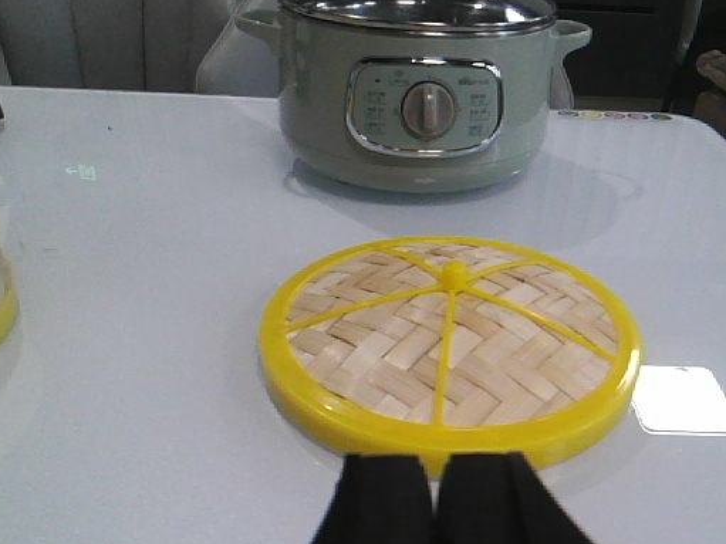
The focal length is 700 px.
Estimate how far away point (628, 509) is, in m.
0.320
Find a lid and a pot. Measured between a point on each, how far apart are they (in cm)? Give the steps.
Lid: at (434, 348), depth ≈ 36.0 cm
Pot: at (414, 93), depth ≈ 52.1 cm
Offset in the image plane ≈ 18.3 cm
Depth offset = 52.1 - 36.0 = 16.1 cm
Total distance = sqrt(offset in the image plane^2 + depth offset^2) = sqrt(18.3^2 + 16.1^2) = 24.4 cm
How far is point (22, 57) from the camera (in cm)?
132.9
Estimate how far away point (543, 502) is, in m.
0.097
